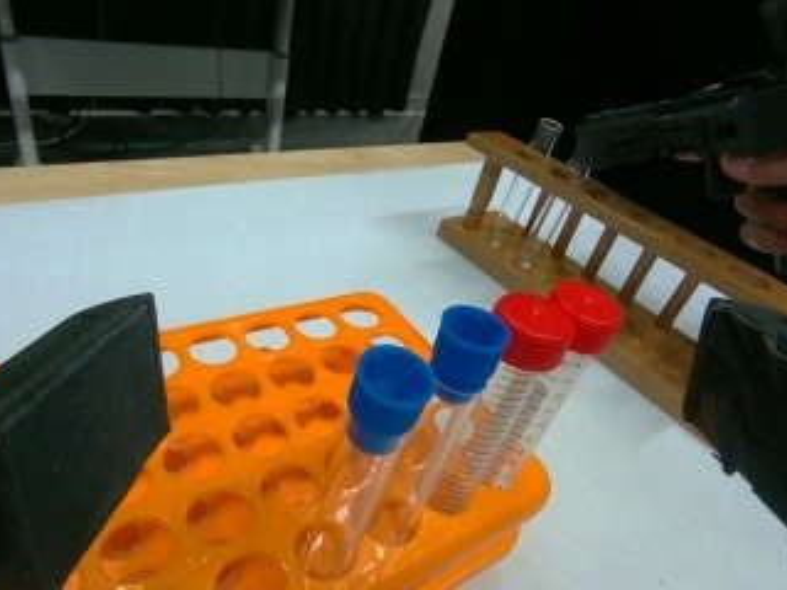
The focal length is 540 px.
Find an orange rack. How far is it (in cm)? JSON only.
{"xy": [205, 527], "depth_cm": 15.4}
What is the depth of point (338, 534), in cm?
13.4
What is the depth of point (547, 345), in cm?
12.9
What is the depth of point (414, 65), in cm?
258.3
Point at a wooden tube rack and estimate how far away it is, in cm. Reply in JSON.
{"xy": [648, 355], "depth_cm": 32.6}
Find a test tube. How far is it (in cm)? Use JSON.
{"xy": [473, 338], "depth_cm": 12.3}
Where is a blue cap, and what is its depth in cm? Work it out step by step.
Position in the image: (394, 382)
Edge pixels: (371, 450), (404, 350)
Apparent span = √((404 − 371)² + (450 − 350)²) = 105 px
Real span ≈ 2.1 cm
Distance = focal length × real span ÷ apparent span = 540 × 2.1 ÷ 105 = 10.8 cm
